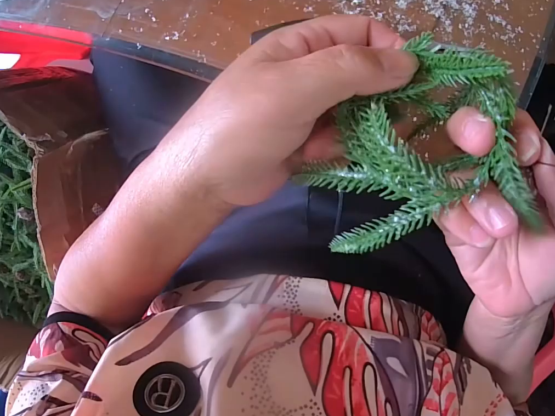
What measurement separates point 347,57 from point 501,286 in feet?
0.46

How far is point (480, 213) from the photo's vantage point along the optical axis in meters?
0.12

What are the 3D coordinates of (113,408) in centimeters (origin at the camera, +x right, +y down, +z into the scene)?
(-9.0, 10.7, 14.4)

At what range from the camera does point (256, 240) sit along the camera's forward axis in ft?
0.97

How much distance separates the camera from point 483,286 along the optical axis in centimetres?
15.7

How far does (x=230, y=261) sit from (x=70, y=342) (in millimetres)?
157

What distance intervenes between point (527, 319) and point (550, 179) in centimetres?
11.0

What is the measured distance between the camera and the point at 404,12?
19.7 centimetres

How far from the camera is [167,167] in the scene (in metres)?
0.15

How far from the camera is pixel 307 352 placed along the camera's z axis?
18.8 cm

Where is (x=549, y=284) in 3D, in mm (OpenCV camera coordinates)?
(138, 34, 127)

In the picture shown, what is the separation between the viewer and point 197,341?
0.18 m

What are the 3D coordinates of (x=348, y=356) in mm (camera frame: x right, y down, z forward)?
(44, 90, 189)

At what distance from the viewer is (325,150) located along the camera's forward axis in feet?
0.49

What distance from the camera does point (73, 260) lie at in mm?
214
